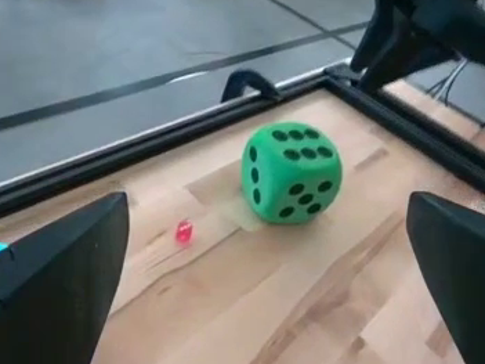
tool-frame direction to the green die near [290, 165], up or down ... down
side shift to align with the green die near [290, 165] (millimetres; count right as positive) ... 44
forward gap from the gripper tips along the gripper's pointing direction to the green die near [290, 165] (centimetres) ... 29
